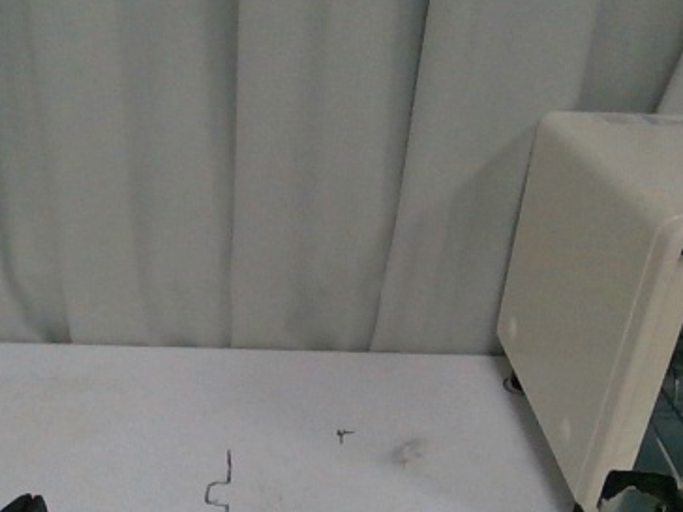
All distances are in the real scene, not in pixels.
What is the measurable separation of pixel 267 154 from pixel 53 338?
0.236 metres

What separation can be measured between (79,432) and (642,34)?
17.85 inches

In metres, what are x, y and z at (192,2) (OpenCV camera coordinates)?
(-0.090, -0.151, 0.460)

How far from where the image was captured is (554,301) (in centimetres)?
48.7

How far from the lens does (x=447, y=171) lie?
0.520m

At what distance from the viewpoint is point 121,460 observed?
48.1 cm

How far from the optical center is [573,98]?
1.676ft

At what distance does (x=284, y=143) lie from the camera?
1.644 ft

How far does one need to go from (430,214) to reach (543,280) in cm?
8.9

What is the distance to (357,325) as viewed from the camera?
58.5cm

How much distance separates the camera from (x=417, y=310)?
582 mm

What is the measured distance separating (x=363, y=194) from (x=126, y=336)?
21.4 cm

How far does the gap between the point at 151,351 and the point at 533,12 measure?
0.370 metres

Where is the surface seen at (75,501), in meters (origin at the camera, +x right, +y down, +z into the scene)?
(-0.167, 0.154, 0.444)

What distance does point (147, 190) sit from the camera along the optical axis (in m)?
0.515

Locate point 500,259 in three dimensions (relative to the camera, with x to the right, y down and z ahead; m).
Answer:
(0.115, 0.004, 0.562)

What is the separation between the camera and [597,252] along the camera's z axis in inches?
17.04

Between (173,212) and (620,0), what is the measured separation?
0.313 metres
